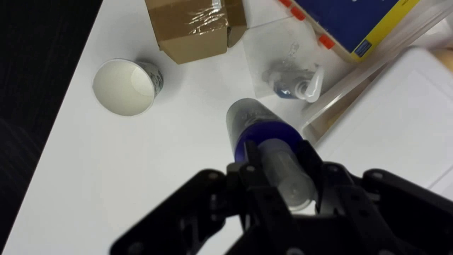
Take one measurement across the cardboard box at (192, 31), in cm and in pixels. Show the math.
Real span ≈ 14.3 cm
Edge pixels: (154, 31), (244, 31)
Span in pixels = 244 - 154 = 90 px
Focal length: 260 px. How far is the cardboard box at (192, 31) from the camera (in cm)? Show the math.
Depth = focal length × real span / span in pixels = 260 × 14.3 / 90 = 41.3 cm
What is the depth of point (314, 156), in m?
0.143
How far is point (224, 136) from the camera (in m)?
0.520
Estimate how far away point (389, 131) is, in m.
0.377
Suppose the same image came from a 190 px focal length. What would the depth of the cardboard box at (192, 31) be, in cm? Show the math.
Depth = focal length × real span / span in pixels = 190 × 14.3 / 90 = 30.2 cm
